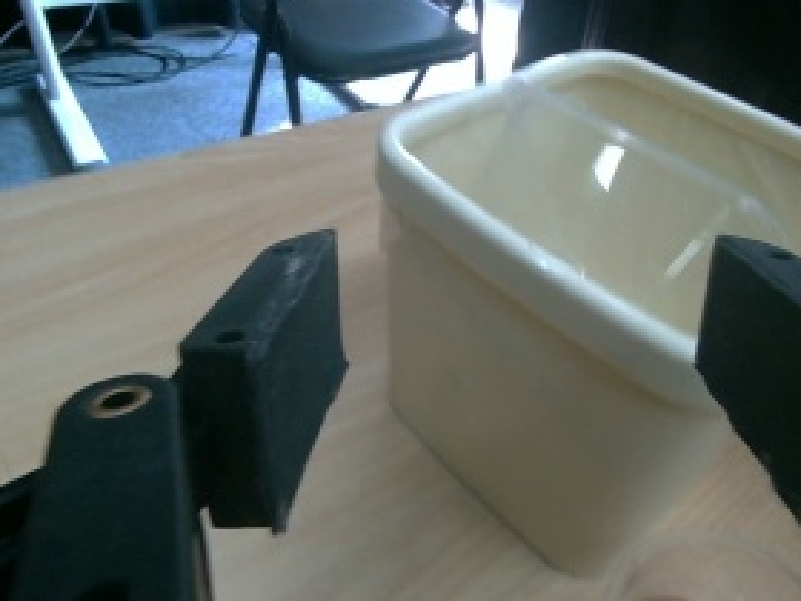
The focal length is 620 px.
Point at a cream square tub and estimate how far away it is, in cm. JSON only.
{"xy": [553, 427], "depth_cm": 21.2}
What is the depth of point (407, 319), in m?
0.259
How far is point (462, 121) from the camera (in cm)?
25.6
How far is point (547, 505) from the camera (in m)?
0.238
